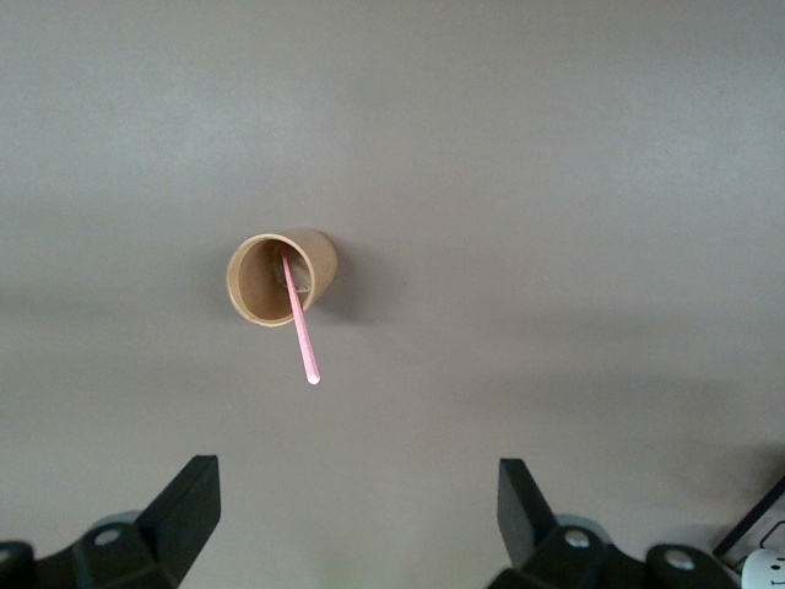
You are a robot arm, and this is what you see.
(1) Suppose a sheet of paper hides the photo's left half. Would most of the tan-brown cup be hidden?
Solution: yes
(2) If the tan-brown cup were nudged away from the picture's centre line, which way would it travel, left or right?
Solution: left
